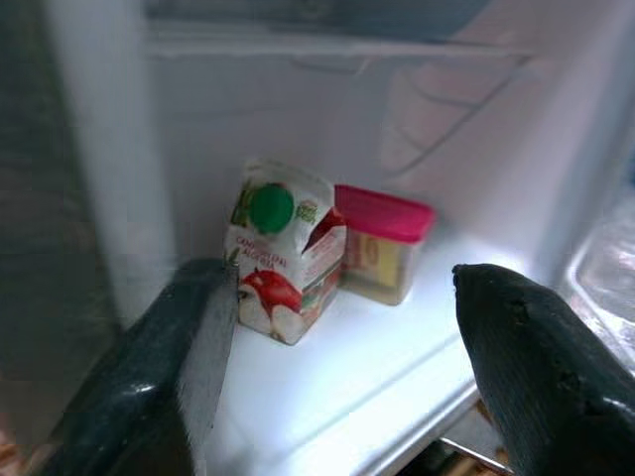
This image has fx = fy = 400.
Depth reading at the white fridge shelf at (377, 347)?
Answer:
About 28.8 cm
The surface at (306, 230) — depth?
Answer:
About 24.0 cm
What's the distance from my viewpoint to the surface at (181, 402)?
Answer:
About 6.0 cm
